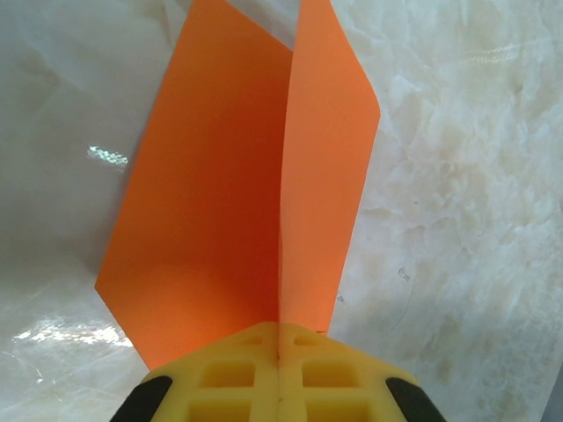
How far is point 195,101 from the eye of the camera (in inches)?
4.45

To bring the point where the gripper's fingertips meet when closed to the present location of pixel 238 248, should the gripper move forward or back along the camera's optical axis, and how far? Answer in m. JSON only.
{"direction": "forward", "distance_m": 0.038}

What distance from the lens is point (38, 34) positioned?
0.288ft

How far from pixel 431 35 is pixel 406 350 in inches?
7.38

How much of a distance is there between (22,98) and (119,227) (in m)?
0.04

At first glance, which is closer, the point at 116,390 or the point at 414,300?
the point at 116,390

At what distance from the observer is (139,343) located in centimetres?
12.0

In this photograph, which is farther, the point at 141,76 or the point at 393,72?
the point at 393,72

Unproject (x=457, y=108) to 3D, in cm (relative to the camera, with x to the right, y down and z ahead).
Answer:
(10.5, -6.1, 19.9)

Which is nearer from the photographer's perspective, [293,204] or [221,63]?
[221,63]

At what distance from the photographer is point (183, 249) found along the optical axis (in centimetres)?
12.0

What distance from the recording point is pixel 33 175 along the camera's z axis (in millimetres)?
94

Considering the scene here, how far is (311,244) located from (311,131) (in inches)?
1.91

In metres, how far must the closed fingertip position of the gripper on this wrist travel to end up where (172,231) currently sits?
0.05

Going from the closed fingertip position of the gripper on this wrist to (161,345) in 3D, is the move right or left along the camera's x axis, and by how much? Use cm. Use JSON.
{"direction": "left", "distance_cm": 4.2}

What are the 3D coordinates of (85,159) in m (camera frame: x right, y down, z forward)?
(-0.055, -0.016, 0.100)

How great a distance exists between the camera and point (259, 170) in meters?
0.13

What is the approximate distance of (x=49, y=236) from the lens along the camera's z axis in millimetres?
99

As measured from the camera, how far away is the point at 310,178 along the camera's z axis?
0.474ft

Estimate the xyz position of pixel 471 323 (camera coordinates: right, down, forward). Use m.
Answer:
(0.156, 0.087, 0.273)

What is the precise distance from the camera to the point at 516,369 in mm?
361

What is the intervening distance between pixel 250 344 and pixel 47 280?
67mm

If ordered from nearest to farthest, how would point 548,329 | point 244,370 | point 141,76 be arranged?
point 244,370, point 141,76, point 548,329

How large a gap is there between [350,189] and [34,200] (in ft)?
0.40

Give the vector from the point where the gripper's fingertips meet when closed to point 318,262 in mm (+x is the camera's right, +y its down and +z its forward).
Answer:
(18, -12, 64)

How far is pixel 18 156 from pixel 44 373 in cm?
6.7

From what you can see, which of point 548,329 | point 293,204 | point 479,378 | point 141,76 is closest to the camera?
point 141,76
